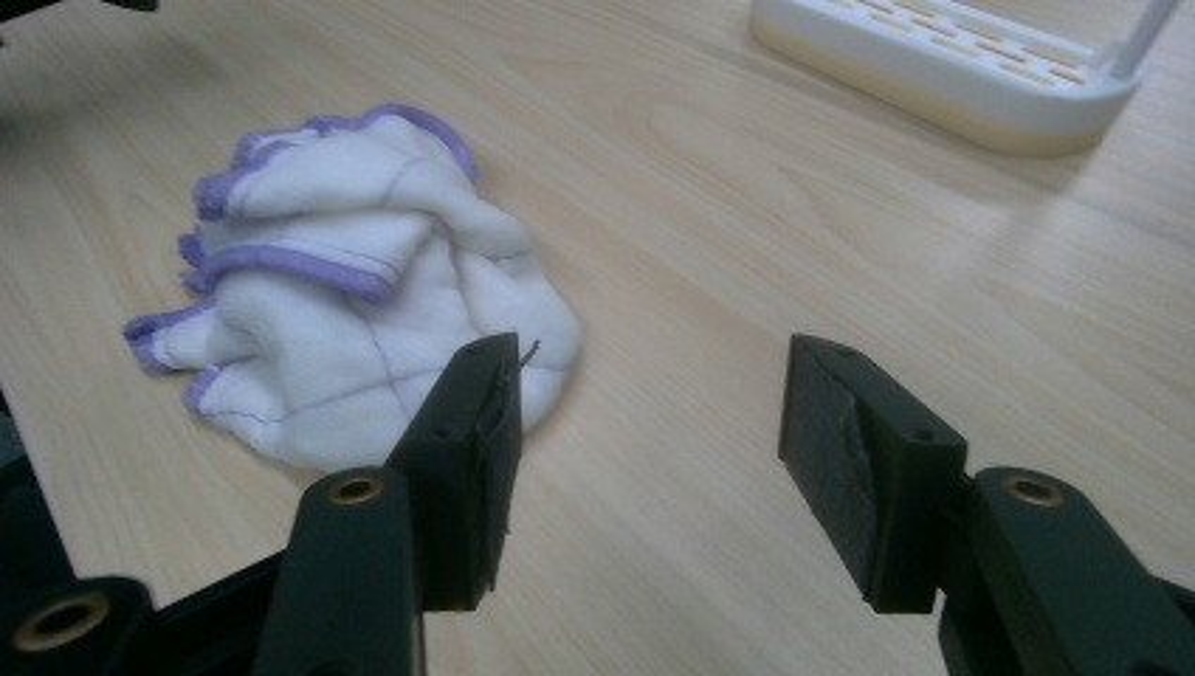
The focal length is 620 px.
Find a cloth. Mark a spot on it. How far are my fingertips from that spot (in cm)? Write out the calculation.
Where the fingertips would meet: pixel (644, 373), depth ≈ 11.2 cm
Cloth: pixel (362, 266), depth ≈ 16.3 cm
Ahead = object depth - fingertip depth = 16.3 - 11.2 = 5.1 cm
Right of the fingertips ≈ -7.1 cm
Down from the fingertips ≈ -2.6 cm
Distance = sqrt(ahead^2 + right^2 + down^2) = sqrt(5.1^2 + (-7.1)^2 + (-2.6)^2) = 9.1 cm
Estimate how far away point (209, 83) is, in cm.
31.1
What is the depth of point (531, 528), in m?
0.162
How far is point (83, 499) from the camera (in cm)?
17.5
